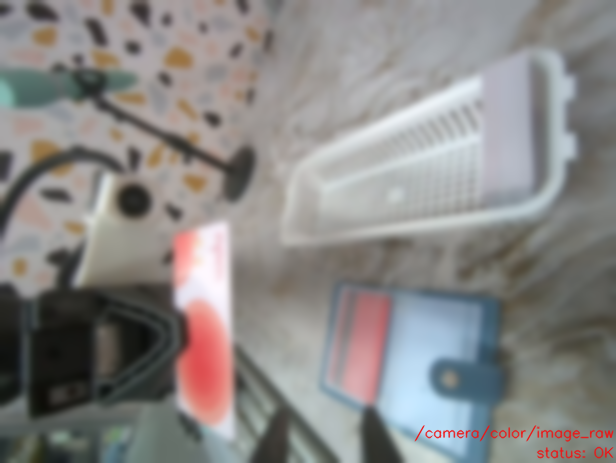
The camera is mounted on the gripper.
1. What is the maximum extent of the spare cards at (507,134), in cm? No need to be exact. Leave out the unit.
9
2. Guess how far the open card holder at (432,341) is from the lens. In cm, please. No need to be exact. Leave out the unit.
22
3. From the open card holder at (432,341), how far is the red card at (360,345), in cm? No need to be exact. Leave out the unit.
7
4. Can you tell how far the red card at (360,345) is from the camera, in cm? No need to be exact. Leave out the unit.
26
